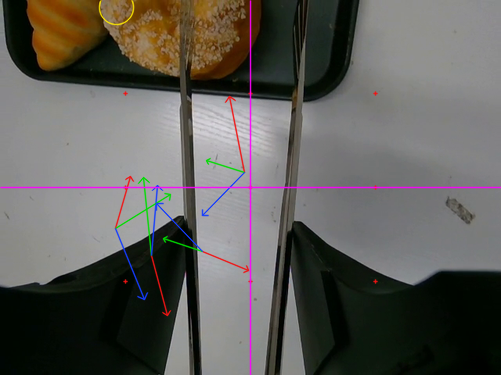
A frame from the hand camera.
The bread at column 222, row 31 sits 15.1 cm from the gripper's fingertips.
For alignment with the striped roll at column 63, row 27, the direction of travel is left.
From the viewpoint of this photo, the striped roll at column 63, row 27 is 27.8 cm away.
